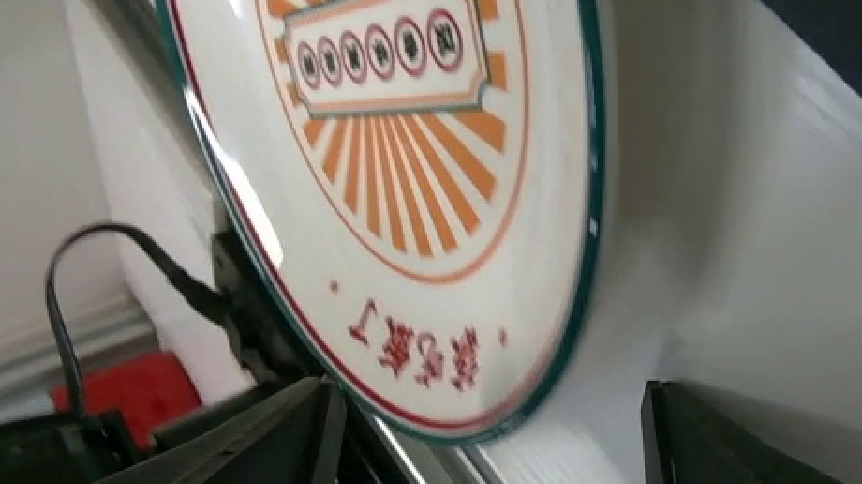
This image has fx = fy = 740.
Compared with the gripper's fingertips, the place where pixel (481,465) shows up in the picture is lower.
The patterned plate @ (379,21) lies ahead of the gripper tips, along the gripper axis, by 3 inches.
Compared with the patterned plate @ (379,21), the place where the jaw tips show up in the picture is lower.
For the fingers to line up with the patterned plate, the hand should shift 1 inch left.
